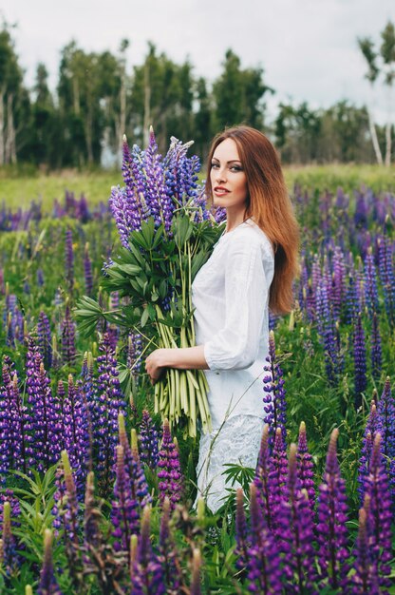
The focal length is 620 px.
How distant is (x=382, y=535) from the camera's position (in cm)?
202

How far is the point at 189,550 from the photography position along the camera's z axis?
1719 mm

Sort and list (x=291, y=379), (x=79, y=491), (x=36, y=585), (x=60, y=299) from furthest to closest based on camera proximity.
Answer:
(x=60, y=299) → (x=291, y=379) → (x=79, y=491) → (x=36, y=585)

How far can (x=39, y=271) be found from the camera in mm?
6797

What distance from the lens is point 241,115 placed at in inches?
1884

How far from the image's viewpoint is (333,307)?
204 inches

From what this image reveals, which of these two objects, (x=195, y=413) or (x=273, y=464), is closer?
(x=273, y=464)

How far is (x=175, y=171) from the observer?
314cm

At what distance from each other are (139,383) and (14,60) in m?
45.8

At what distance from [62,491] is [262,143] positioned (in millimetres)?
1917

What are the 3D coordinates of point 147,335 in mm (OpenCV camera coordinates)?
(-272, 205, 3398)

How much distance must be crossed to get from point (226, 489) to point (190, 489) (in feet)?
1.56

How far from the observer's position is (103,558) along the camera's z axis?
187 centimetres

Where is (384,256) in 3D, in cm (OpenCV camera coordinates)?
(173, -38, 576)

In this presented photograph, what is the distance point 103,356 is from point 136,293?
1.16 feet

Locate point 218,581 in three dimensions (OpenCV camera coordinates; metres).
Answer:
(0.08, 1.03, 2.26)

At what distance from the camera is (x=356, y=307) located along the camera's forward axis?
17.7ft

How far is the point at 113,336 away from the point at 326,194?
19.9ft

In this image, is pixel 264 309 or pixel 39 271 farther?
pixel 39 271

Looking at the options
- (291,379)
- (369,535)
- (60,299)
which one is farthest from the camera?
(60,299)

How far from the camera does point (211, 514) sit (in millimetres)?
2678

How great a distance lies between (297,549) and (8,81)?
155 feet

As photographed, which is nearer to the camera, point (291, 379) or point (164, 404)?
point (164, 404)
